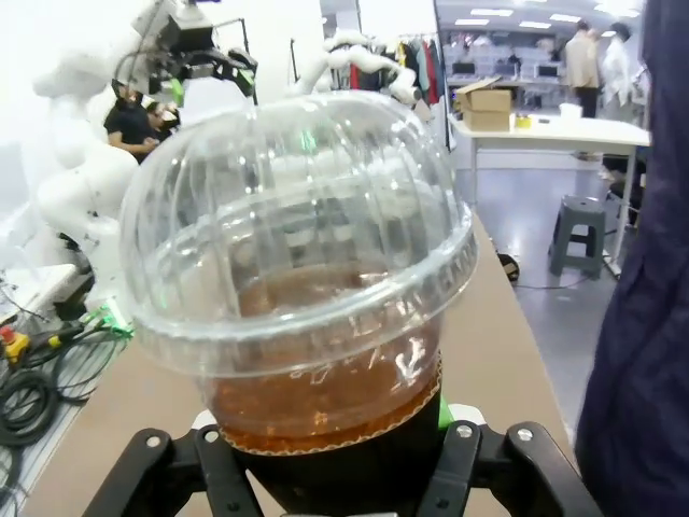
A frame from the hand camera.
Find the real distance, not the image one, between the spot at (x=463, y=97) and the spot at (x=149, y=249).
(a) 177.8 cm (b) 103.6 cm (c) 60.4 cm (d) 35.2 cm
(a)
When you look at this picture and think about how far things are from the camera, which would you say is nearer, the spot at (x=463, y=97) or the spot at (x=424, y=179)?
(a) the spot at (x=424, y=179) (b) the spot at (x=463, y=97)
(a)
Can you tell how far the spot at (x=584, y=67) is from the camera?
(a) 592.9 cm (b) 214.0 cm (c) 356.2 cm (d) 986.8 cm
(c)
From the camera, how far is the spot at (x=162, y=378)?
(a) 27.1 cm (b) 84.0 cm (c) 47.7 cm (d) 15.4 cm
(c)
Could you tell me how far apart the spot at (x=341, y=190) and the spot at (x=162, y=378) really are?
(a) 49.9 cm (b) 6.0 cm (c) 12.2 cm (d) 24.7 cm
(a)
